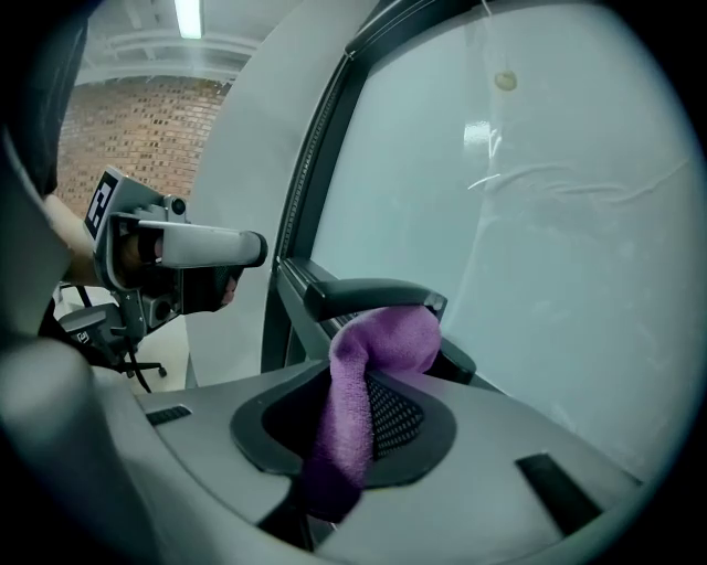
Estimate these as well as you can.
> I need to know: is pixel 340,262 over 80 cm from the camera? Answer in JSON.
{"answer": false}
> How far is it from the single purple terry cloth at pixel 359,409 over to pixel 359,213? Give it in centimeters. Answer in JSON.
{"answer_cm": 30.6}
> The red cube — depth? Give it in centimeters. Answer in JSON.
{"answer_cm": null}
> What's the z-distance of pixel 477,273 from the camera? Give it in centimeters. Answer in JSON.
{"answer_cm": 14.4}
